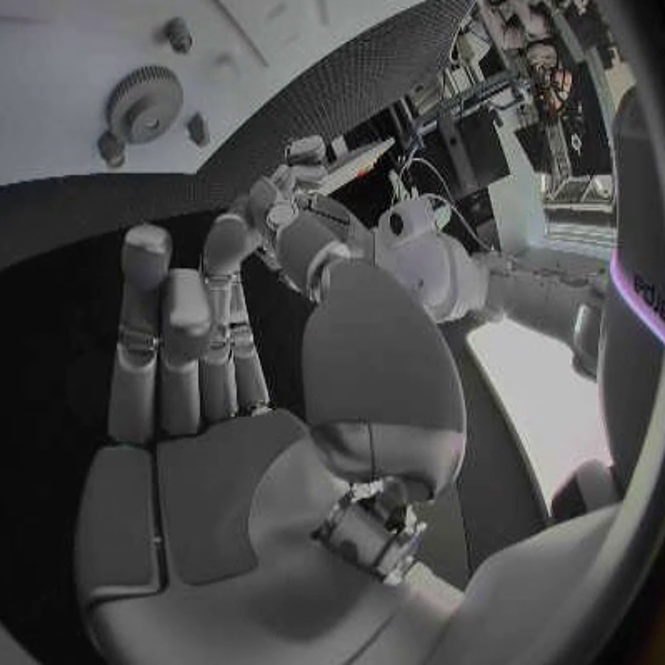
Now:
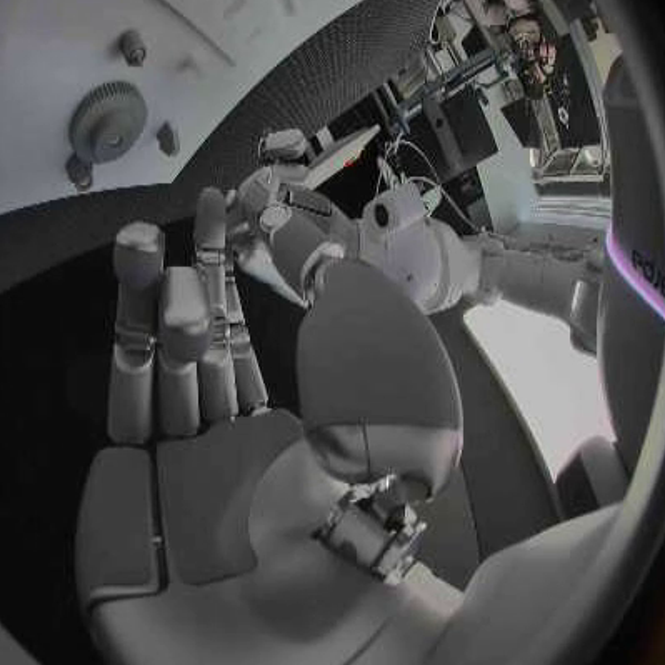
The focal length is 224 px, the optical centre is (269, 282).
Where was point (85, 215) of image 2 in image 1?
[109, 196]
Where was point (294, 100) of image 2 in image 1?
[316, 107]
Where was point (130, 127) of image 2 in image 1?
[167, 112]
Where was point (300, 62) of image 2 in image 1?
[327, 71]
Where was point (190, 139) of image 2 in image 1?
[219, 132]
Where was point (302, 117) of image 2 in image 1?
[322, 124]
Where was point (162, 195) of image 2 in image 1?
[183, 186]
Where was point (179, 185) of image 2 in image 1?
[200, 178]
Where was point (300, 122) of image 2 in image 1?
[320, 129]
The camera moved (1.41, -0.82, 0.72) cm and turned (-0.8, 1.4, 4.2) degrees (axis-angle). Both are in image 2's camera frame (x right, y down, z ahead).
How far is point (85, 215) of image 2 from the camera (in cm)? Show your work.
Match in image 1: (109, 196)
Lens distortion: too large to triangulate
Estimated depth ~ 20.1 cm
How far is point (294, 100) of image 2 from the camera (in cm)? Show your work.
Match in image 1: (316, 107)
Lens distortion: too large to triangulate
Estimated depth ~ 32.3 cm
